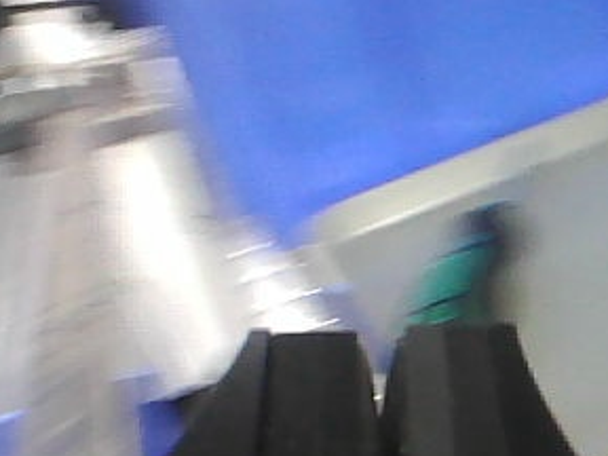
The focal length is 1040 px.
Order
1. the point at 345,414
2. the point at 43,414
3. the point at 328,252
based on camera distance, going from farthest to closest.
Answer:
the point at 328,252 > the point at 43,414 > the point at 345,414

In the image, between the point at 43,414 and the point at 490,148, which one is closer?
the point at 43,414

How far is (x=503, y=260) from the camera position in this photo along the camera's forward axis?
0.38 metres

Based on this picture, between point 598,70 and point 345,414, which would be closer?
point 345,414

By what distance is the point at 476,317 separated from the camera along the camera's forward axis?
332 millimetres

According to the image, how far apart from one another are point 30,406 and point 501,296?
0.18 m

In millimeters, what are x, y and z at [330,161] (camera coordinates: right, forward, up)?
(12, 486, 31)

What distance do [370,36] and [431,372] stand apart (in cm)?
37.9

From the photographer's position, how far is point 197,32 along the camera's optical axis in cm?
45.2

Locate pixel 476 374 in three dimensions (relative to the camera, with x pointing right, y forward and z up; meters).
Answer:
(0.017, 0.104, -0.015)

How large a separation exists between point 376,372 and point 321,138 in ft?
0.52

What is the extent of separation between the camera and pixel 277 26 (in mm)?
458

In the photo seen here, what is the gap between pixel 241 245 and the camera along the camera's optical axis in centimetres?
51.5

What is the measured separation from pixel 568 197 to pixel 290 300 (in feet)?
0.42

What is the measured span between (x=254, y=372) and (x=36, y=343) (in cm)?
35.3

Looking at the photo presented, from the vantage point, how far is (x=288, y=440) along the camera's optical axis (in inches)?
3.91

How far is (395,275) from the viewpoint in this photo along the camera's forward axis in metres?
0.42

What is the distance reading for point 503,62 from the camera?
0.49 m

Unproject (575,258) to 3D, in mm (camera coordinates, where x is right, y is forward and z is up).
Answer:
(102, 388, -12)

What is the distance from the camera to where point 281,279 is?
1.515 feet

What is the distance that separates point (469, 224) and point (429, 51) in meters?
0.12

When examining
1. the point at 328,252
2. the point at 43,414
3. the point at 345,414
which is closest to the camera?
the point at 345,414

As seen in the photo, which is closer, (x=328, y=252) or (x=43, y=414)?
(x=43, y=414)
